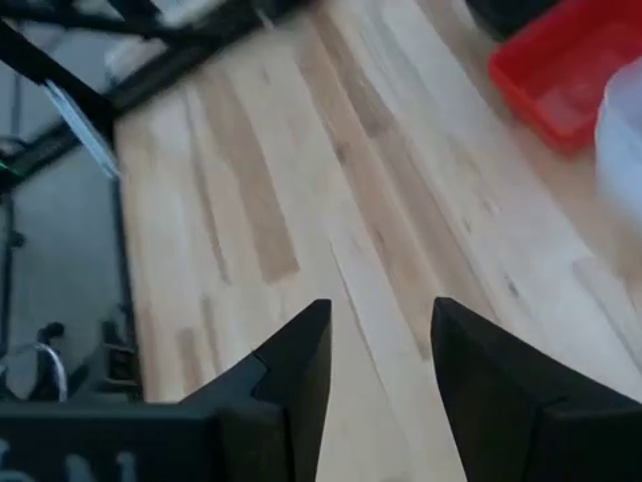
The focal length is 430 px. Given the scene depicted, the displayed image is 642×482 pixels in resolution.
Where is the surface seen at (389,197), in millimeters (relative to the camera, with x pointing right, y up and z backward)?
(77, 48, -479)

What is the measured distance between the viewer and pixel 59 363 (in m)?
1.719

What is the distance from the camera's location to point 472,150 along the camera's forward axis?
1.496 ft

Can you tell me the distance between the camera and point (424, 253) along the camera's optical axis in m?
0.437

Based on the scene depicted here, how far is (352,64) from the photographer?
22.85 inches

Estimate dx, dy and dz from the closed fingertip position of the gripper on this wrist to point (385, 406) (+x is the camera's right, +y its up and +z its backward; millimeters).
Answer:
(45, -135, -292)

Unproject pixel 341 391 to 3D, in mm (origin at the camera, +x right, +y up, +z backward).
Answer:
(21, -147, -423)

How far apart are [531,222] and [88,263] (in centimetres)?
212.8

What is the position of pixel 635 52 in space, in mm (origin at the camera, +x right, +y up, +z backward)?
(311, 185, -411)

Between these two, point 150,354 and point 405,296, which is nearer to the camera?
point 405,296

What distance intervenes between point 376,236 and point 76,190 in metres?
2.325

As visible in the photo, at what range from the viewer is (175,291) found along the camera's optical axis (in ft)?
1.833

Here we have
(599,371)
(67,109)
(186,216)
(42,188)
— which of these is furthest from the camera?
(42,188)

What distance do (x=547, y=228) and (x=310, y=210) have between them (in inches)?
10.05

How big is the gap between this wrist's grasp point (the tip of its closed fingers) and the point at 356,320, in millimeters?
341

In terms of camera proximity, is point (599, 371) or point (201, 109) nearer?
point (599, 371)

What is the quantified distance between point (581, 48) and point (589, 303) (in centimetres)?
26.9

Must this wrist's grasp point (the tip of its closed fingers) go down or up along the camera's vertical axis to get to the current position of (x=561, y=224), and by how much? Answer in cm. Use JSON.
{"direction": "up", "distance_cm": 3.5}

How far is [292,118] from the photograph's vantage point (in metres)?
0.589

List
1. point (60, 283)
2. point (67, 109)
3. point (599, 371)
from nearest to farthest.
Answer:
point (599, 371)
point (67, 109)
point (60, 283)

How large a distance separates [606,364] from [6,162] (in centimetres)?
94.9

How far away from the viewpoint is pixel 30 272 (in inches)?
89.09

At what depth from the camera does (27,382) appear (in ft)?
6.207

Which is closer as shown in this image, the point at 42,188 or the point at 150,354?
the point at 150,354

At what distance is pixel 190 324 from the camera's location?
53.1 centimetres

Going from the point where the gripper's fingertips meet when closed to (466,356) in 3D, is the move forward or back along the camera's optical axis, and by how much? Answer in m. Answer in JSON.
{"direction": "back", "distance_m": 0.026}

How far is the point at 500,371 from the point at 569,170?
405 mm
